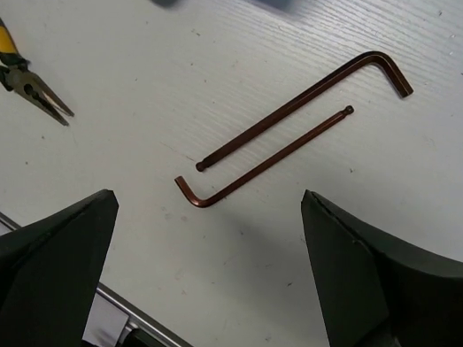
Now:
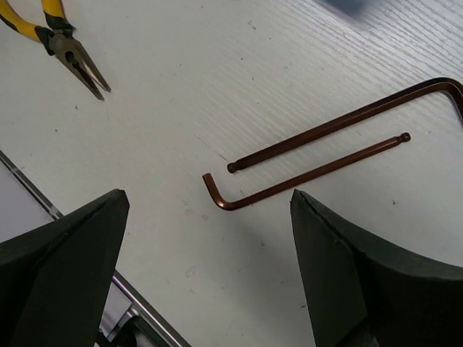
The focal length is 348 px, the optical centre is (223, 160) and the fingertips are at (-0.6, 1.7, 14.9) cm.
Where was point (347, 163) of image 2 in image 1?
[303, 143]
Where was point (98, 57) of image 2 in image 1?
[56, 85]
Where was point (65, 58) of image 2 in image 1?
[25, 91]
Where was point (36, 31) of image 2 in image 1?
out of view
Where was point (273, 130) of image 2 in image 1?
[232, 125]
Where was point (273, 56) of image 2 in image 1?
[219, 57]
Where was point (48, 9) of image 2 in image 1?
out of view
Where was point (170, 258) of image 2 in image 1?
[157, 263]
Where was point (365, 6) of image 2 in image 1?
out of view
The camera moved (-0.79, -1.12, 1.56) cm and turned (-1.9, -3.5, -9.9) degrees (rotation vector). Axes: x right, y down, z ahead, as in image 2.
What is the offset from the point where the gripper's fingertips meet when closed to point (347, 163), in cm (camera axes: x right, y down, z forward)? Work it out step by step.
Same point in image 1: (303, 143)
Lens distortion: small, but there's too little parallax to triangulate reliably
Depth by eye ~ 23.4 cm
Right of the camera = (x - centre x) * depth / focal length = (347 - 223) * 23.4 / 348 = 8.3 cm
Down from the camera = (y - centre y) * depth / focal length = (163 - 160) * 23.4 / 348 = 0.2 cm
Offset = (right, down, depth) - fingertips = (8.3, 0.2, 23.4) - (-0.6, 1.7, 14.9) = (8.9, -1.5, 8.5) cm
Between the fingers? no
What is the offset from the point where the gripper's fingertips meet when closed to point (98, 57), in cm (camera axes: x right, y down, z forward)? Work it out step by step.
Same point in image 1: (56, 85)
Lens distortion: small
Corrected for the turn = (56, 85) rotated by (1.9, 3.5, 9.9) degrees = (96, 50)
Disparity in y = 50 - 57 = -7 px, too small to triangulate
Depth by eye ~ 30.1 cm
Right of the camera = (x - centre x) * depth / focal length = (98 - 223) * 30.1 / 348 = -10.8 cm
Down from the camera = (y - centre y) * depth / focal length = (57 - 160) * 30.1 / 348 = -8.9 cm
Offset = (right, down, depth) - fingertips = (-10.8, -8.9, 30.1) - (-0.6, 1.7, 14.9) = (-10.2, -10.6, 15.2) cm
Between the fingers? no
